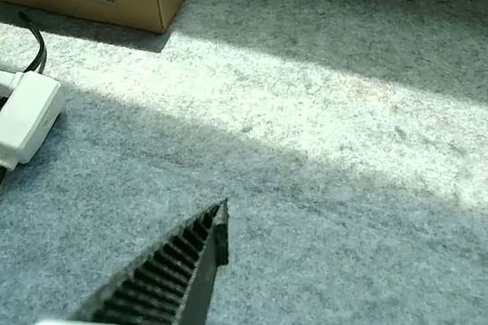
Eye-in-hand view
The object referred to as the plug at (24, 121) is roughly five centimetres long.
